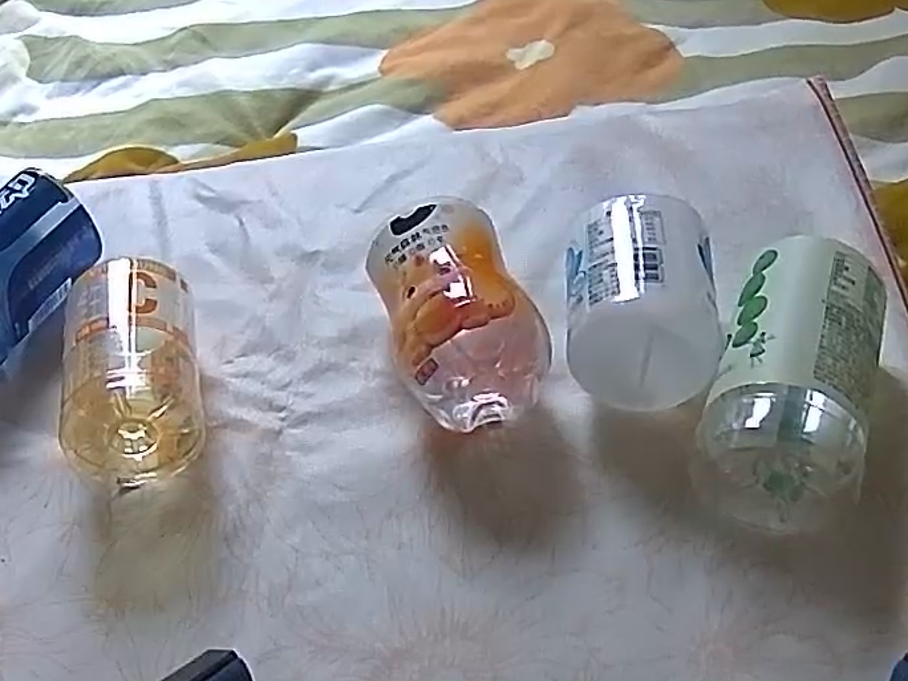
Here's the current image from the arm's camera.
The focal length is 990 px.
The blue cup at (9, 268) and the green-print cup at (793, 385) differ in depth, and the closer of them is the green-print cup.
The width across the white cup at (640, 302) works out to 58 millimeters.
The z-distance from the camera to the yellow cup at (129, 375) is 355 millimeters.
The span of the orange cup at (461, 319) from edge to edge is 53 millimeters.
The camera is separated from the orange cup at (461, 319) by 360 millimeters.
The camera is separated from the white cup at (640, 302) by 367 millimeters.
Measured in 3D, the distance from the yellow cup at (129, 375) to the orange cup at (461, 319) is 131 millimeters.
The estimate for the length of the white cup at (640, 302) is 89 millimeters.
